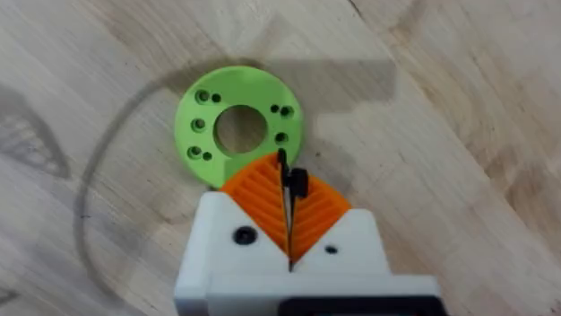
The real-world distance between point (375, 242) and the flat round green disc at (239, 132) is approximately 12.9 cm.
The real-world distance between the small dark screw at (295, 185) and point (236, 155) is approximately 6.8 cm.
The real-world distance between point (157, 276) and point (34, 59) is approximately 17.5 cm.
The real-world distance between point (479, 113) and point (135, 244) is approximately 29.3 cm.
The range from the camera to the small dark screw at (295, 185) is 17.8 cm.
